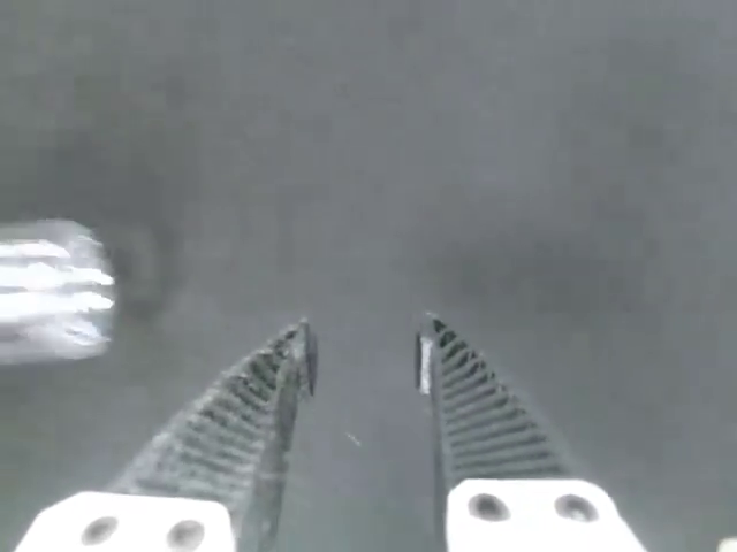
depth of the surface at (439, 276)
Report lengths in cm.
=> 20.8 centimetres
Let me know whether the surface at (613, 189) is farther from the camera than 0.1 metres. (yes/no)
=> yes
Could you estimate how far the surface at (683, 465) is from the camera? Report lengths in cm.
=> 22.9 centimetres
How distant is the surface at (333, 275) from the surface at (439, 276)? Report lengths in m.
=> 0.042 metres
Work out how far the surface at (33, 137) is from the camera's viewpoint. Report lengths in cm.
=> 18.6 centimetres
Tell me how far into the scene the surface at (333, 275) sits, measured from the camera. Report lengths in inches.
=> 8.0 inches
